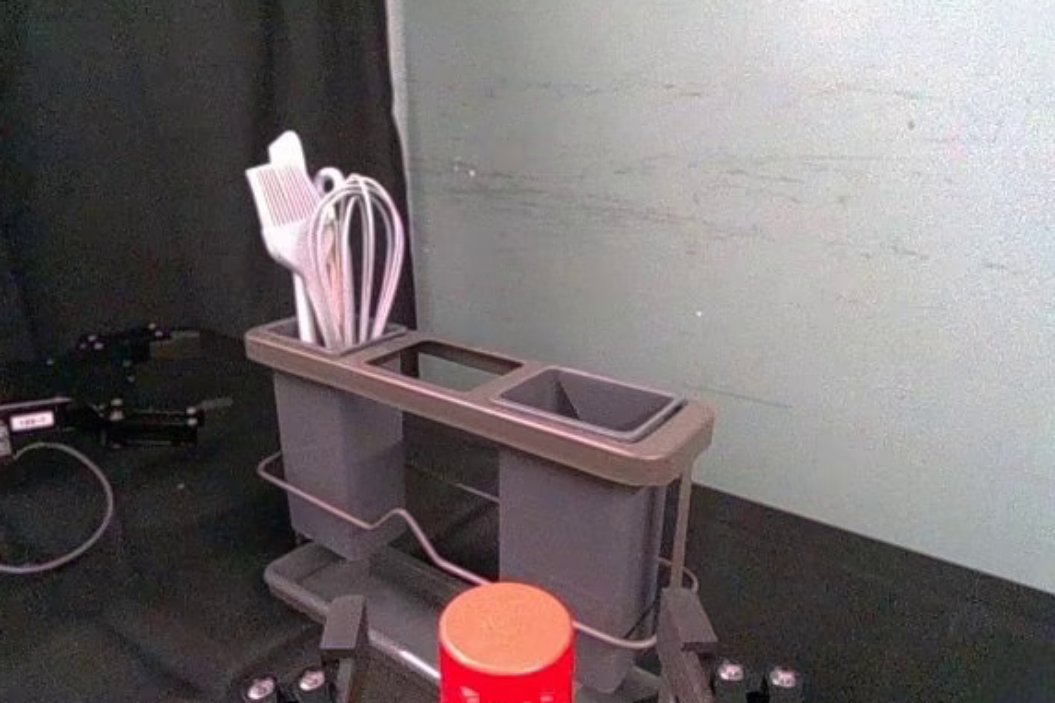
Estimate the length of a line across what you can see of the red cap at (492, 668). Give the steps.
True size ~ 2.8 cm
Edges: (438, 668), (574, 668)
Size in the image = 574 - 438 = 136 px
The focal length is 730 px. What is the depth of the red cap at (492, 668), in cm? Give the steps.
Distance from the camera = focal length * true size / size in the image = 730 * 2.8 / 136 = 15.0 cm
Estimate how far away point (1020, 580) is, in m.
0.696
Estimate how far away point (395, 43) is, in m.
0.966
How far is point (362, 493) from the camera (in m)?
0.380
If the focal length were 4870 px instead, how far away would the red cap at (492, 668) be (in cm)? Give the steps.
Distance from the camera = focal length * true size / size in the image = 4870 * 2.8 / 136 = 100.3 cm
